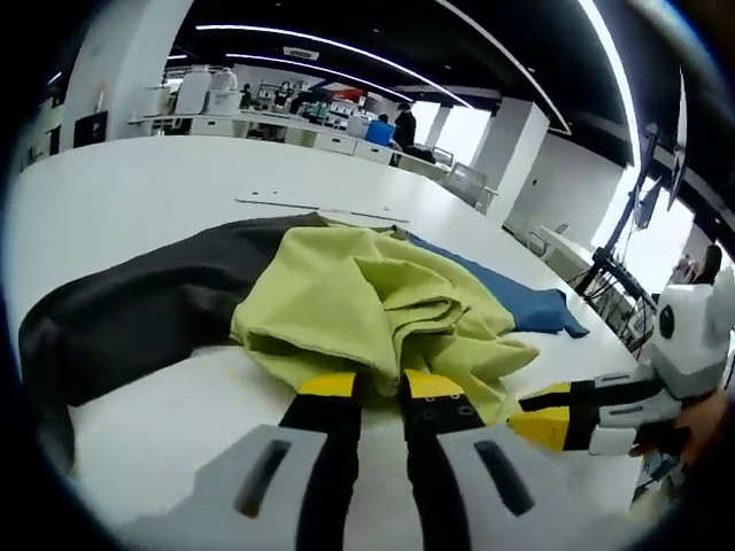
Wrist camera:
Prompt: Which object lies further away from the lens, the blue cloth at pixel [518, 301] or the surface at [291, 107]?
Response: Looks like the surface at [291, 107].

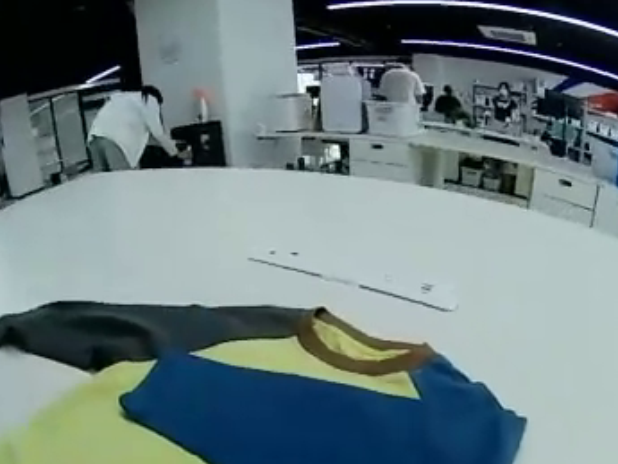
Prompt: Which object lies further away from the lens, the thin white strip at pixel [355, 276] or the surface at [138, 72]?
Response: Looks like the surface at [138, 72].

